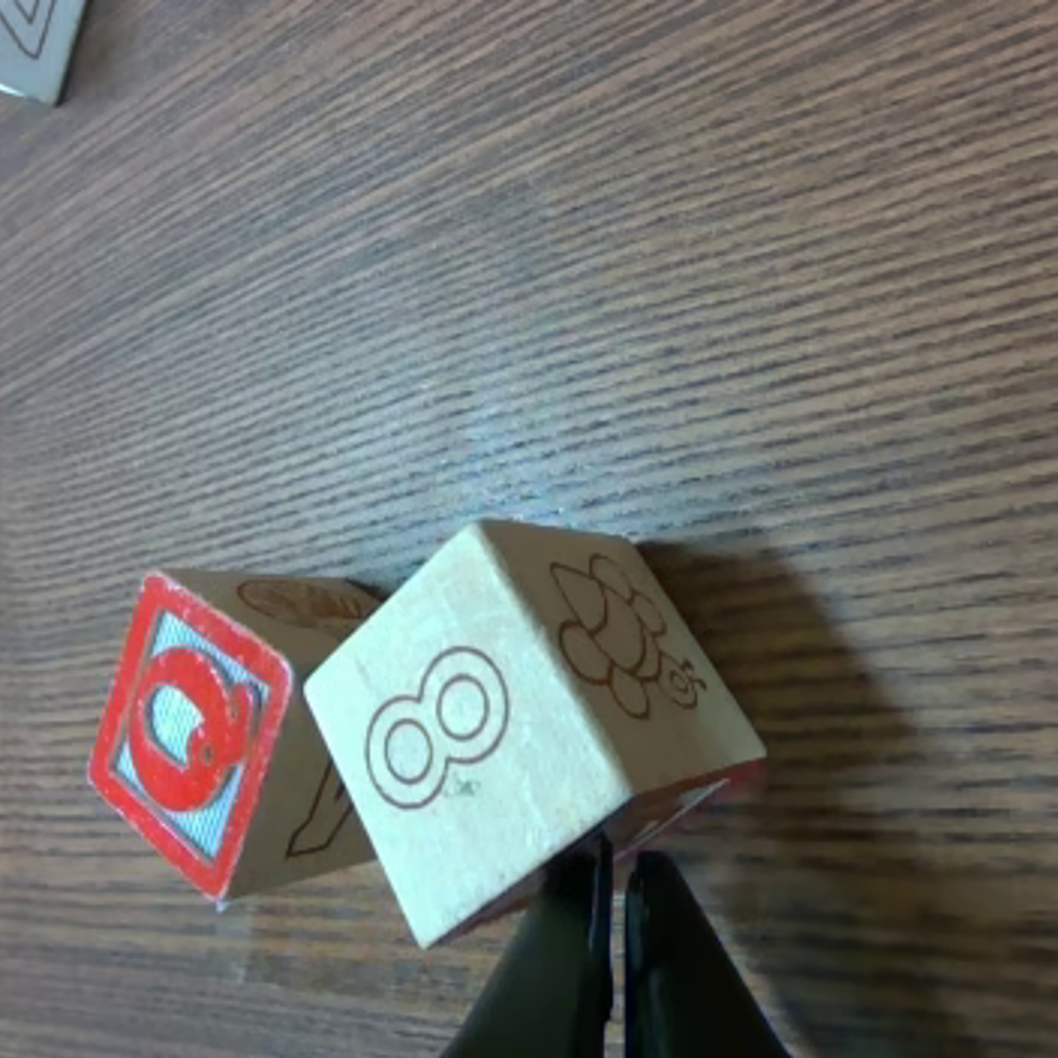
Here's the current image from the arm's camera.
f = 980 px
<question>How far away from the viewer does the cube near (536, 722) sit? In centimeters, please. Return JSON.</question>
<answer>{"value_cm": 8.6}</answer>
<question>For my lab report, what is the width of the cube near (536, 722)? In centimeters, please. Return JSON.</question>
<answer>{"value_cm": 3.8}</answer>
